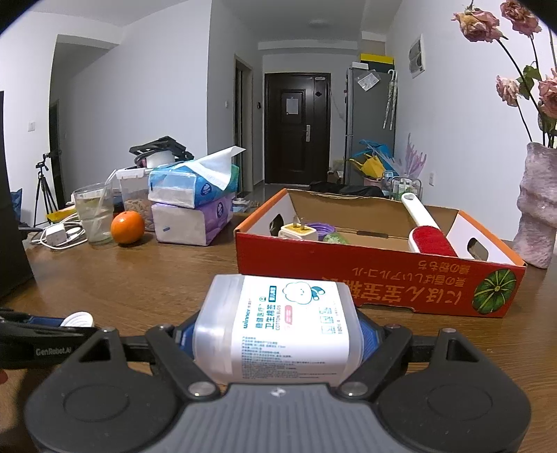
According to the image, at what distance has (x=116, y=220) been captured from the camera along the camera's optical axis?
383 mm

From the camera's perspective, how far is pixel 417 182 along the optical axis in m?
1.68

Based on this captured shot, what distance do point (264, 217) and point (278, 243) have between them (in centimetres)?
9.1

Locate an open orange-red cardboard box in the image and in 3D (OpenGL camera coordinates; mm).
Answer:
(379, 275), at (95, -22, -232)

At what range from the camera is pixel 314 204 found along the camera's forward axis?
1.470ft

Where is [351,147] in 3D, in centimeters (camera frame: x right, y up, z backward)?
(78.6, 114.9, -262.2)

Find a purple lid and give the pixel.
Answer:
[322, 228]

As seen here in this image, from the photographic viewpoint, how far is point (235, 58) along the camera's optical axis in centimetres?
271.3

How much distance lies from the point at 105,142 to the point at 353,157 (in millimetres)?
3036

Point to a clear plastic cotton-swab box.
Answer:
(279,325)

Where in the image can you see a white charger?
[298,231]

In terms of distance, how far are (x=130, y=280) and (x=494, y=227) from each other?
1.20 metres

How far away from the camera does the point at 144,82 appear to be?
7.173 ft

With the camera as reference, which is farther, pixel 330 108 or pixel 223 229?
pixel 330 108

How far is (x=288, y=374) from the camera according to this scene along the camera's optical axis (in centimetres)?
10.1

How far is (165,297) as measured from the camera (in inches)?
10.56

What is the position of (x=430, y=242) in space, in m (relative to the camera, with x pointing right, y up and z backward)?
(0.190, 0.012, -0.287)

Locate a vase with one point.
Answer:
(536, 205)

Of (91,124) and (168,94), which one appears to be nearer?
(168,94)

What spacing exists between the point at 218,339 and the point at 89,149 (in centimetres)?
385.6

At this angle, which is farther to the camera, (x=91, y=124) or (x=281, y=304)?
(x=91, y=124)

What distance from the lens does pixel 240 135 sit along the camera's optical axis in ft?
11.42

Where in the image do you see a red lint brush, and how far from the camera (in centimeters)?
(430, 237), 29.4 centimeters
